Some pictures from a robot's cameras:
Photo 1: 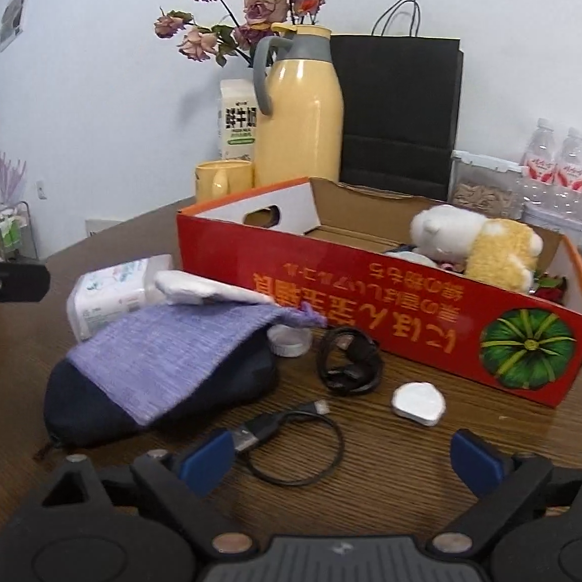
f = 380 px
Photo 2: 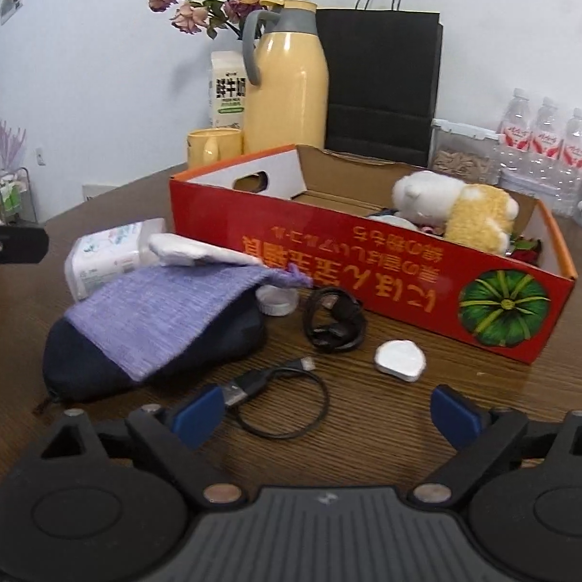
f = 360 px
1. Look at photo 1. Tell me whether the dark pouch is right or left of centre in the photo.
left
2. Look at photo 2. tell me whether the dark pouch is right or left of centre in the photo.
left
